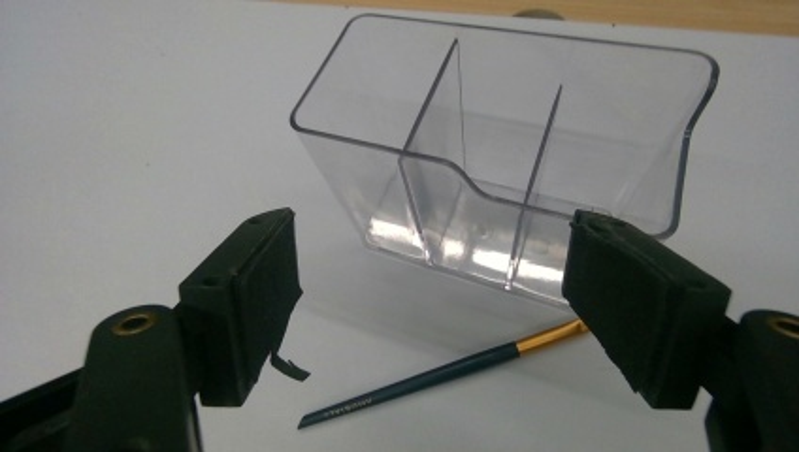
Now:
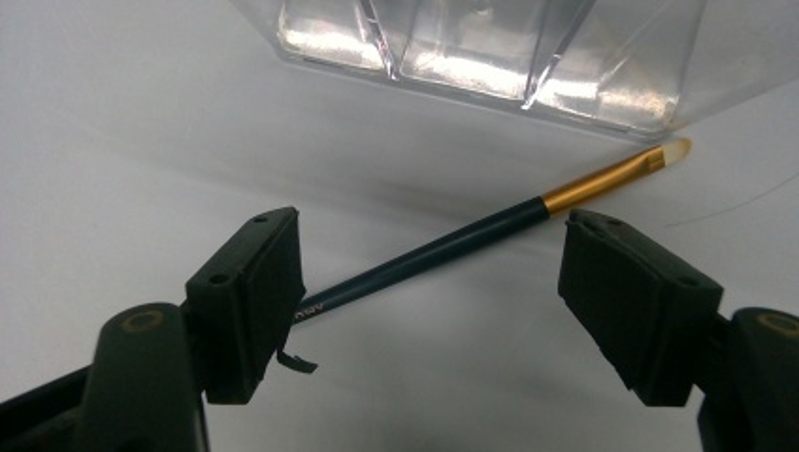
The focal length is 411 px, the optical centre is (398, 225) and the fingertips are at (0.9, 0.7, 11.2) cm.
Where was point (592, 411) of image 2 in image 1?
out of view
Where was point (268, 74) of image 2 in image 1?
[355, 254]
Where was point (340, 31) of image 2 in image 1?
[400, 229]
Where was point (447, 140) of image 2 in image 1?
[460, 303]
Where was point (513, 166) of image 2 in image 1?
[500, 322]
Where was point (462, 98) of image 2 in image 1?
[471, 279]
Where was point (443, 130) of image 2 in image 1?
[458, 297]
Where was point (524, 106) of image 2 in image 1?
[507, 287]
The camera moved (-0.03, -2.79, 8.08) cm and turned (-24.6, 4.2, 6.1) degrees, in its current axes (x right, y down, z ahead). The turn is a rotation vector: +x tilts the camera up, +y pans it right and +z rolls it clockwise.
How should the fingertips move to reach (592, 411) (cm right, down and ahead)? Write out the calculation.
Match in image 1: out of view, so can't triangulate
Estimated depth ≈ 12.3 cm
Right of the camera = (x - centre x) * depth / focal length = (592 - 398) * 12.3 / 411 = 5.8 cm
Down from the camera = (y - centre y) * depth / focal length = (411 - 225) * 12.3 / 411 = 5.6 cm
Offset = (right, down, depth) - fingertips = (5.8, 5.6, 12.3) - (0.9, 0.7, 11.2) = (4.9, 4.9, 1.1) cm
Between the fingers? no
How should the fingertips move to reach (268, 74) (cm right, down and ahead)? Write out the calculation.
Match in image 1: (355, 254)
Lens distortion: small
Corrected for the turn = (355, 254) rotated by (24.6, -4.2, -6.1) degrees = (314, 77)
Shift in x = 314 - 268 = 46 px
Pixels from centre = 314 - 398 = -84 px
Depth = (focal length * move right - pixels from centre * move ahead) / shift = (411 * (-0.03) - (-84) * 8.08) / 46 = (-12.33 - (-678.72)) / 46 = 666.39 / 46 = 14.5 cm
Right of the camera = (x - centre x) * depth / focal length = (268 - 398) * 14.5 / 411 = -4.6 cm
Down from the camera = (y - centre y) * depth / focal length = (74 - 225) * 14.5 / 411 = -5.3 cm
Offset = (right, down, depth) - fingertips = (-4.6, -5.3, 14.5) - (0.9, 0.7, 11.2) = (-5.5, -6.0, 3.3) cm
Between the fingers? no
